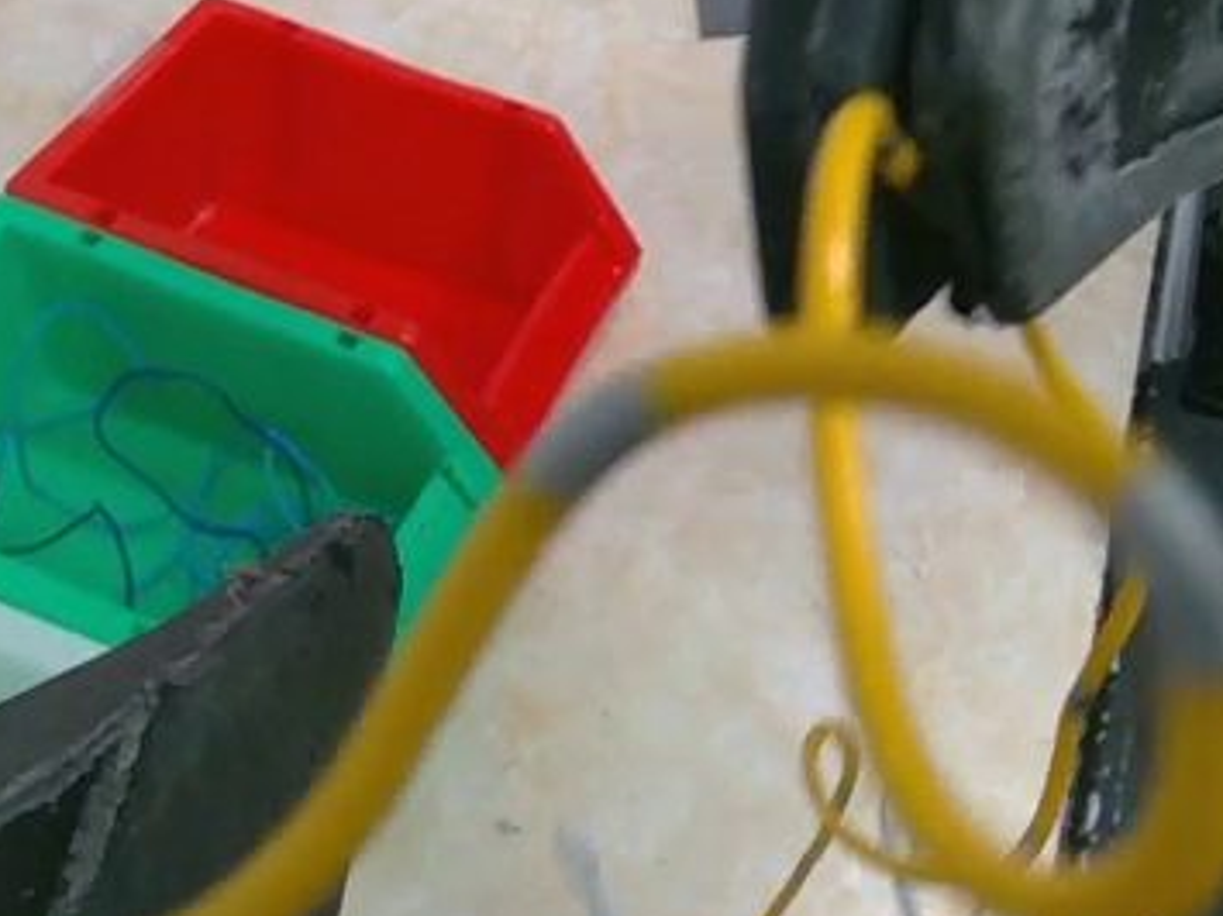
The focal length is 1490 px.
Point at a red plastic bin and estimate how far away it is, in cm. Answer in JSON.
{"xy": [384, 194], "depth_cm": 56.8}
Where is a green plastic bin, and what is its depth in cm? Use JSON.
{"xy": [87, 425], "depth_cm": 49.6}
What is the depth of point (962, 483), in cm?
56.2
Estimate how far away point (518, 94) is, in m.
0.654
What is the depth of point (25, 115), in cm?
59.3
